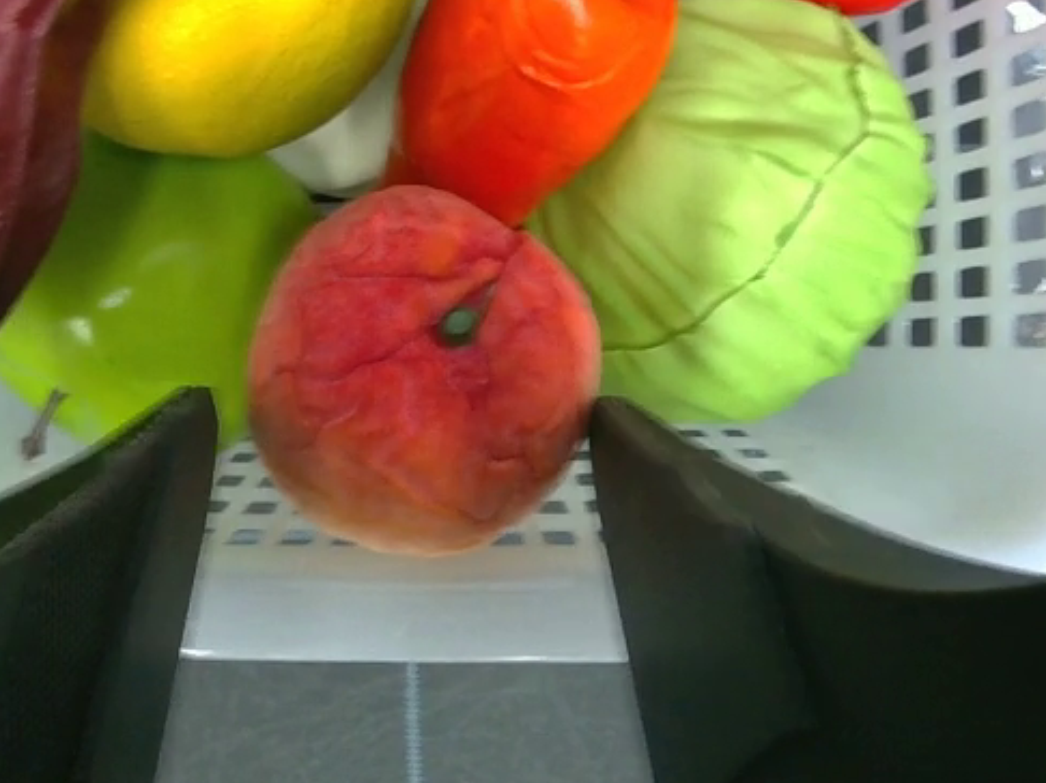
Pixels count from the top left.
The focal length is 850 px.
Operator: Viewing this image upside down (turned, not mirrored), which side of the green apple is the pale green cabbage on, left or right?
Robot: Left.
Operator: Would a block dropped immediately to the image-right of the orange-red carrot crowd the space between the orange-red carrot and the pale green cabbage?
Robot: Yes.
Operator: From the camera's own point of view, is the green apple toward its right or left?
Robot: Left.
